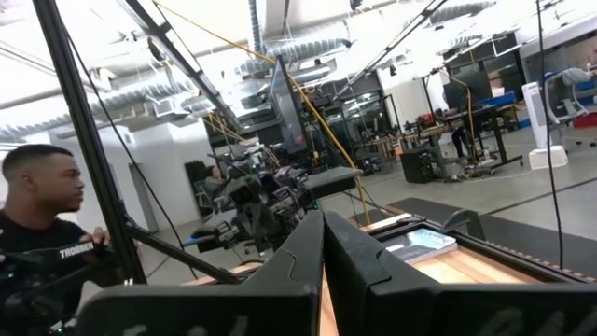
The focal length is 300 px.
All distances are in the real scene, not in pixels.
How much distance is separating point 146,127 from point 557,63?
713.6cm

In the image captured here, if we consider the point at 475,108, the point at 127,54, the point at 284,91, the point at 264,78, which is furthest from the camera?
the point at 264,78

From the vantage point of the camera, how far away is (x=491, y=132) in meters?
4.514

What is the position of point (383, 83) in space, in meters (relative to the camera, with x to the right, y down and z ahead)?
(1.580, -1.546, 5.375)

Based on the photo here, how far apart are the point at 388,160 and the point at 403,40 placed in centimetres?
209.3

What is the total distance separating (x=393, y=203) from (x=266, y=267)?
4236 mm

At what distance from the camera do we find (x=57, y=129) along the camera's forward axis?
4265mm

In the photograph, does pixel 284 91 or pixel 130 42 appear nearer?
pixel 284 91

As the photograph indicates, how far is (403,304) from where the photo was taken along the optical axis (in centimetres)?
4.4

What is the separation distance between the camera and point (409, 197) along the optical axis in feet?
13.503

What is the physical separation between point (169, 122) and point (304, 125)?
16.619 feet

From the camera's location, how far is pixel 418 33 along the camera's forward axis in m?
5.221

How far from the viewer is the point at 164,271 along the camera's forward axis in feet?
11.445

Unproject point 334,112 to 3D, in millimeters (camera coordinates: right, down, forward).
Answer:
(707, -1045, 5471)

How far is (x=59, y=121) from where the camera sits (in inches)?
165.96

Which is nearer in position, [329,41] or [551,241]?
[551,241]

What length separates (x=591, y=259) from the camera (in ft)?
5.757

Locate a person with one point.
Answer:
[37,215]
